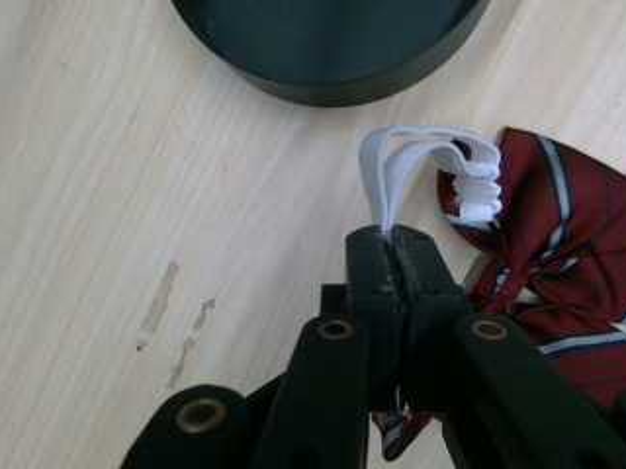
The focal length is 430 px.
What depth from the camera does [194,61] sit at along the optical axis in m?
0.22

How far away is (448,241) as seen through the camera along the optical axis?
18.7cm

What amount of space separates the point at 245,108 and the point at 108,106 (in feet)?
0.25

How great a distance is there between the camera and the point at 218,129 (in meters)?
0.21

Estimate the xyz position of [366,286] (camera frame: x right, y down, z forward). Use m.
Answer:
(0.011, 0.010, 0.083)

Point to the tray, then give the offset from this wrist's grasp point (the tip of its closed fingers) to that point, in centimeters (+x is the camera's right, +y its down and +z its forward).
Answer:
(325,59), offset (-1.3, -9.0, 8.7)

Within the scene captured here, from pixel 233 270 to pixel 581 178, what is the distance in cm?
16.0

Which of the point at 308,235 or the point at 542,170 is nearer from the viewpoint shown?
the point at 542,170

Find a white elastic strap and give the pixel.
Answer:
(376, 159)

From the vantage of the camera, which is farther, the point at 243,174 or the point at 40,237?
the point at 40,237

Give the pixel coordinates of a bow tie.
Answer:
(597,264)

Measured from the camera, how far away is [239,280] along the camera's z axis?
0.21 metres

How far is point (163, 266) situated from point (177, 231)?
0.064 feet

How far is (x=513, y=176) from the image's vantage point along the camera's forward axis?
174 millimetres

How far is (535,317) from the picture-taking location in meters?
0.17

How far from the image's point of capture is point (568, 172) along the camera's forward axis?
0.532 ft

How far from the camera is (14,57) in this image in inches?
9.70

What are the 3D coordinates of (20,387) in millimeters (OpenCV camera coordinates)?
(-159, 84, 245)

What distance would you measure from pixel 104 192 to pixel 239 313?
9.7 cm

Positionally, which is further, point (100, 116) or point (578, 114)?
point (100, 116)
